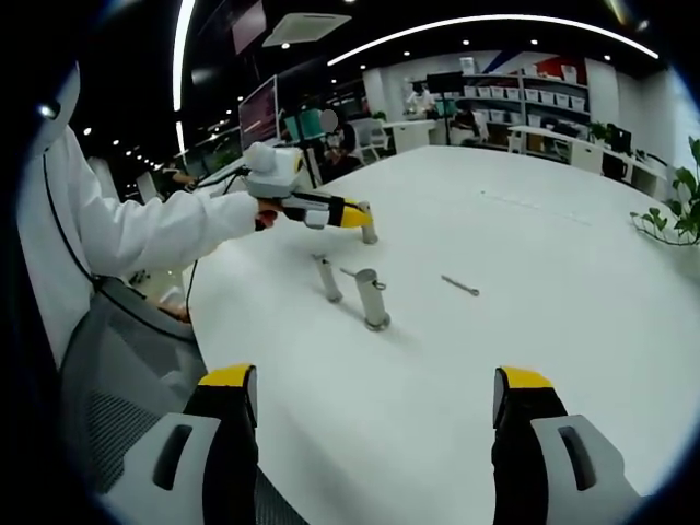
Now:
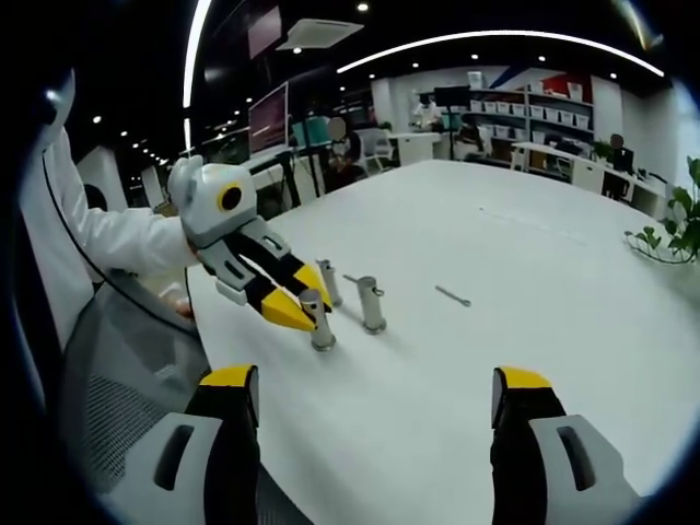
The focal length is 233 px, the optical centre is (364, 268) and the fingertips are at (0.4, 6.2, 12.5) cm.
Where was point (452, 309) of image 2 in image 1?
[460, 299]
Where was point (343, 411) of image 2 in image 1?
[345, 409]
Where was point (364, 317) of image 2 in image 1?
[365, 313]
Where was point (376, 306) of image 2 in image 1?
[378, 301]
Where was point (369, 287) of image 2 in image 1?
[369, 280]
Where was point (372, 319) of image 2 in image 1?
[374, 315]
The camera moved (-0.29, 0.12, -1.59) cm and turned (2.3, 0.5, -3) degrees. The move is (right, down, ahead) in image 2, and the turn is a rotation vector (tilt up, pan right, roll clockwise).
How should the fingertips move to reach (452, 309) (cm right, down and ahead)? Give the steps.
In image 1: (460, 299)
Lens distortion: small
Corrected for the turn = (460, 299) rotated by (-2.3, -0.5, 3) degrees = (456, 313)
Parallax in x = 456 − 452 = 4 px, too small to triangulate
Depth ≈ 25.7 cm
Right of the camera ≈ 10.4 cm
Down from the camera ≈ 4.8 cm
Offset = (right, down, depth) − fingertips = (10.4, 4.8, 25.7) − (0.4, 6.2, 12.5) = (10.0, -1.4, 13.2) cm
Between the fingers? no
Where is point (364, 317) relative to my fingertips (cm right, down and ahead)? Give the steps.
In image 1: (365, 313)
Lens distortion: small
Corrected for the turn = (365, 313) rotated by (-2.3, -0.5, 3) degrees = (360, 323)
Parallax in y = 323 − 317 = 6 px, too small to triangulate
Depth ≈ 24.3 cm
Right of the camera ≈ 0.0 cm
Down from the camera ≈ 5.3 cm
Offset = (right, down, depth) − fingertips = (0.0, 5.3, 24.3) − (0.4, 6.2, 12.5) = (-0.4, -0.9, 11.8) cm
Between the fingers? no
